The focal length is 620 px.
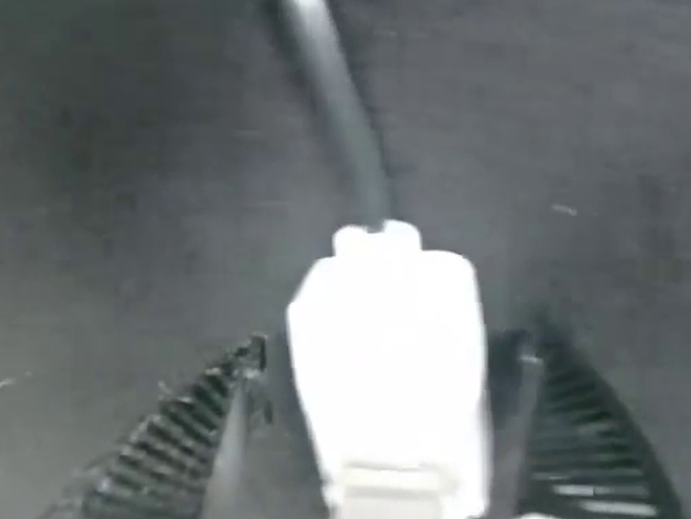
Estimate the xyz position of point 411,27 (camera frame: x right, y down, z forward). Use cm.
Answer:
(1.0, -3.4, 9.3)

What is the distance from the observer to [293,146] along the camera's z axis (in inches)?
4.10

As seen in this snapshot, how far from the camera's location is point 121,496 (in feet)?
0.28

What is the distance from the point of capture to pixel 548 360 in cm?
11.2

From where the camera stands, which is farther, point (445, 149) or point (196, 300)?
point (196, 300)

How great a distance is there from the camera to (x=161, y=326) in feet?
0.42

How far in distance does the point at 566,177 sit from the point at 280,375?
0.07 meters

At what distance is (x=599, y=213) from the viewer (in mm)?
103

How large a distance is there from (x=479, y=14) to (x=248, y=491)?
0.383ft

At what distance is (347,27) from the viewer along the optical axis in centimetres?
9.4

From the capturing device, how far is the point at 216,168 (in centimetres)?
10.8

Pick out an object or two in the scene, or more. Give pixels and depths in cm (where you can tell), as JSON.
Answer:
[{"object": "white two-prong plug", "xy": [393, 349], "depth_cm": 11.0}, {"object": "black cable", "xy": [332, 76]}]

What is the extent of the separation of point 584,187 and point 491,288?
23 mm

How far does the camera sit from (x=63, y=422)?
145mm

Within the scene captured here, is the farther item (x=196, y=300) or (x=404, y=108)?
(x=196, y=300)

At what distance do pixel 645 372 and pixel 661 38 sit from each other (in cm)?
6.0

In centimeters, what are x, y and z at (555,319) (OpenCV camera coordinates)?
(3.8, 1.1, 11.4)

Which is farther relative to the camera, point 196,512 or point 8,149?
point 8,149
